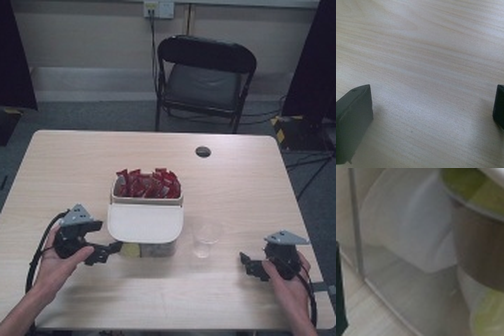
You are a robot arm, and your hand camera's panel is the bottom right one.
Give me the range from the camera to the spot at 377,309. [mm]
The depth is 175 mm.

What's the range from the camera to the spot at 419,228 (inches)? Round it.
The depth is 5 in.

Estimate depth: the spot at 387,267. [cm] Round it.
The depth is 16 cm.

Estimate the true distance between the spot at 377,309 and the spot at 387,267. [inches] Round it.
Around 1 in.

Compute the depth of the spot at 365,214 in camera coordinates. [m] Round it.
0.14 m or so.

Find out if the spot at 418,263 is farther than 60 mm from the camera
yes

